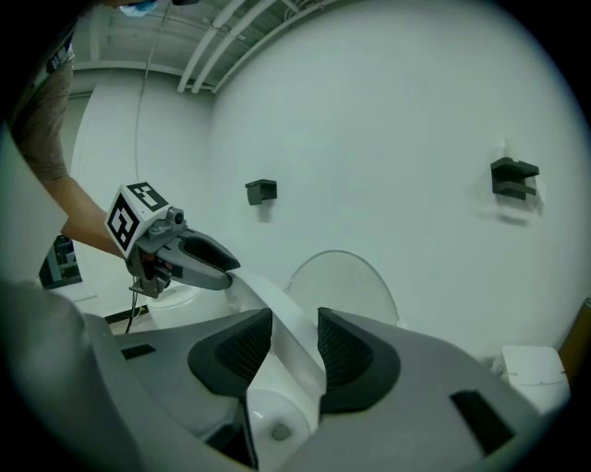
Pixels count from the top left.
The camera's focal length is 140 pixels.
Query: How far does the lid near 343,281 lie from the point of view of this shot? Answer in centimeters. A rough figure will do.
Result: 28 centimeters
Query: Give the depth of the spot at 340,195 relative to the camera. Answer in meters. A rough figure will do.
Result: 0.56 meters
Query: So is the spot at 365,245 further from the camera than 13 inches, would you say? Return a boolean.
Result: true
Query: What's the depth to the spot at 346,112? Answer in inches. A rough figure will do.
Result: 18 inches
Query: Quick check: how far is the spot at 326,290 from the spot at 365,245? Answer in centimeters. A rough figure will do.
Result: 32 centimeters
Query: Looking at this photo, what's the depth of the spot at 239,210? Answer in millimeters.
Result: 1070 millimeters
